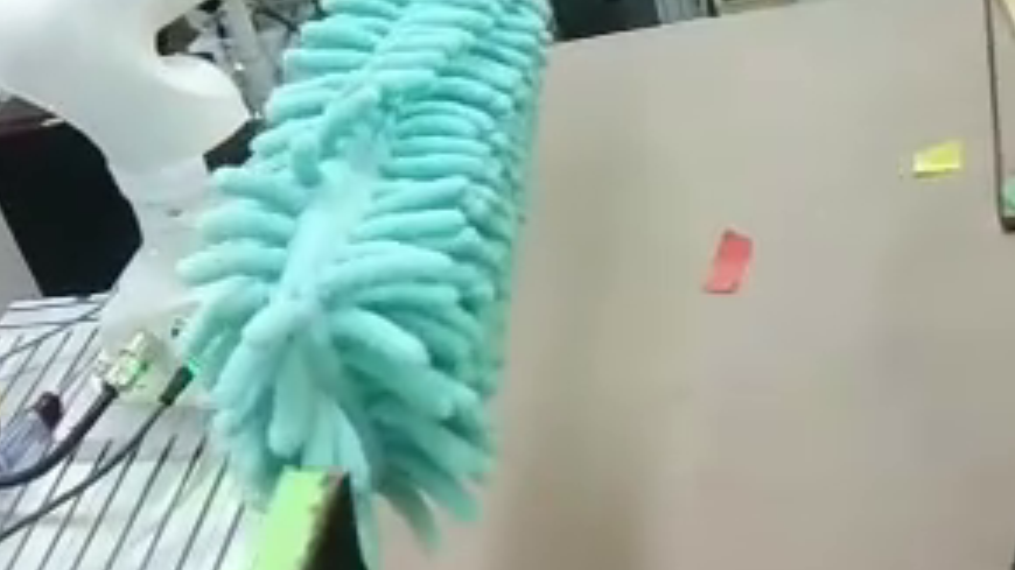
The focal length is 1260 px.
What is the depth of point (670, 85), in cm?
96.6
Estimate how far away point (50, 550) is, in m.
0.818
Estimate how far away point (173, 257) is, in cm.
90.1
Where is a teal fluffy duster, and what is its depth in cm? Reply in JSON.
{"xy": [355, 267], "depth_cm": 27.3}
